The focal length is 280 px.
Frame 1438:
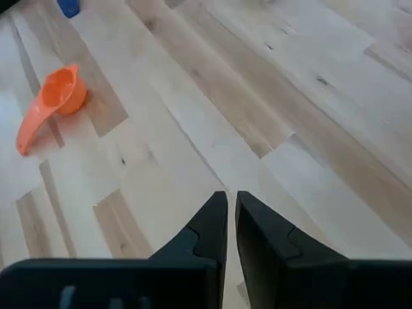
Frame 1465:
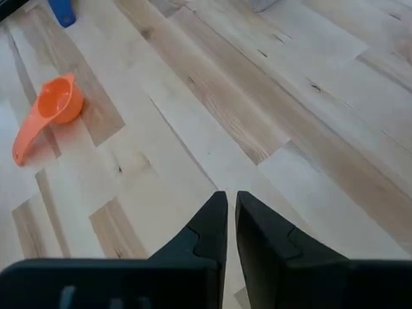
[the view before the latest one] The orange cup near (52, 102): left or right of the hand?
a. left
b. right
a. left
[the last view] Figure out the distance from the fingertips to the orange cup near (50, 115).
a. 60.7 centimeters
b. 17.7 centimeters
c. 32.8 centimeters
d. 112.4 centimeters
c. 32.8 centimeters
